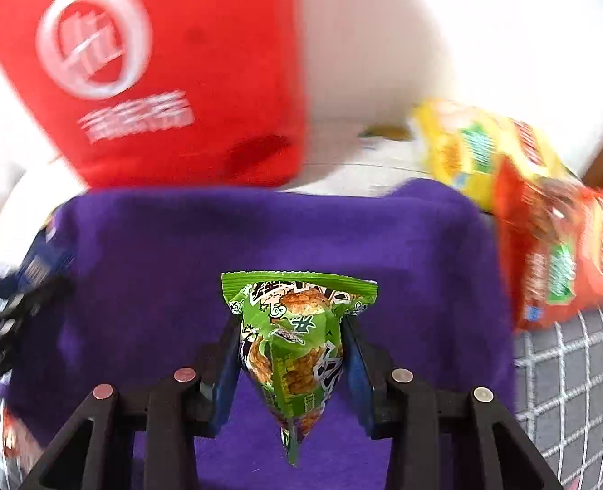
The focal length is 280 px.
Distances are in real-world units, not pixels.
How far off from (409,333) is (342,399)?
5.5 cm

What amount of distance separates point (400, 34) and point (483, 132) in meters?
0.117

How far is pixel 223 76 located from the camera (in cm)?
12.8

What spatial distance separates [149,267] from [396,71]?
0.917 ft

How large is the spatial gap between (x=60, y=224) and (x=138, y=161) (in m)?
0.097

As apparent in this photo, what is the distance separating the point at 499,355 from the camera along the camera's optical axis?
0.369 ft

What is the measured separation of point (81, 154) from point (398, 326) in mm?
281

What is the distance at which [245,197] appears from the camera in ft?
0.574

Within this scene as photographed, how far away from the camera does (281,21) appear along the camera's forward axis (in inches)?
4.13

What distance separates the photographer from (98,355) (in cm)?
15.1

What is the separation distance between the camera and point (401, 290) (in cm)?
16.3

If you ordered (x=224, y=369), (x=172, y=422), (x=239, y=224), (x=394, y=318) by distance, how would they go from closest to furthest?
(x=172, y=422) < (x=224, y=369) < (x=394, y=318) < (x=239, y=224)

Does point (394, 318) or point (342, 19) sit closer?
point (394, 318)

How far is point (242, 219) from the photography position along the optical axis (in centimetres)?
17.8

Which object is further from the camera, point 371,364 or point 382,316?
point 382,316

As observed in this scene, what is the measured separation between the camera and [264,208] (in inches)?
6.86

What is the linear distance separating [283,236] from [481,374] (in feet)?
0.474

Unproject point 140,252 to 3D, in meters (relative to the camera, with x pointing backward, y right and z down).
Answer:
(-0.185, -0.120, 0.005)

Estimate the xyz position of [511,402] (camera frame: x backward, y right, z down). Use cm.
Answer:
(-9.6, 10.9, 8.0)

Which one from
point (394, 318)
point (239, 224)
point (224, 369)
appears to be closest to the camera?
point (224, 369)

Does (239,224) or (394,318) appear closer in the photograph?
(394,318)

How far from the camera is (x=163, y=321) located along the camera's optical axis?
16.4cm

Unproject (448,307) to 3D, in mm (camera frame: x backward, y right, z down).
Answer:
(-147, 87, 37)
